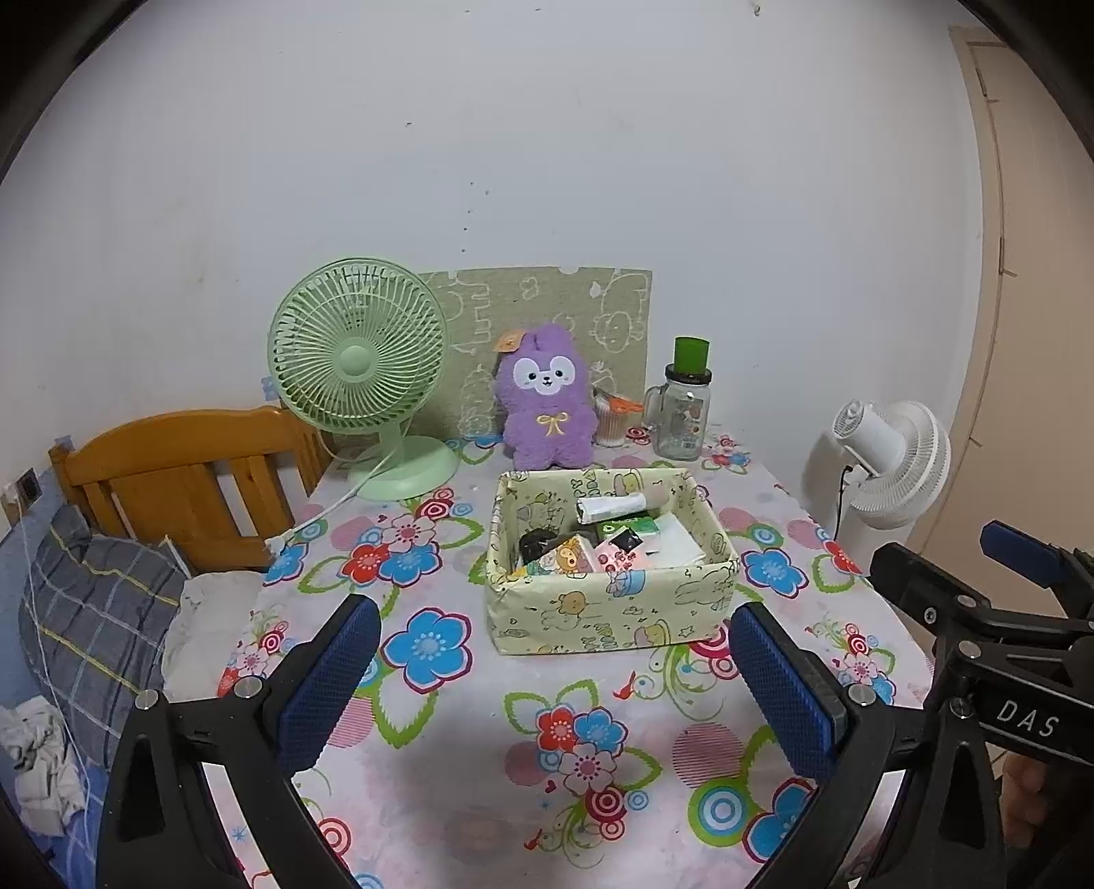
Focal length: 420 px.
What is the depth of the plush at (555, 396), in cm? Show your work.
Real span ~ 12.9 cm
Edge pixels: (503, 405), (589, 391)
Apparent span = sqrt((589 - 503)**2 + (405 - 391)**2) = 87 px
Depth = focal length * real span / apparent span = 420 * 12.9 / 87 = 62.3 cm
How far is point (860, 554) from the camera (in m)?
1.121
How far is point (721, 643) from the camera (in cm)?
34.5
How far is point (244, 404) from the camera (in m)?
0.620
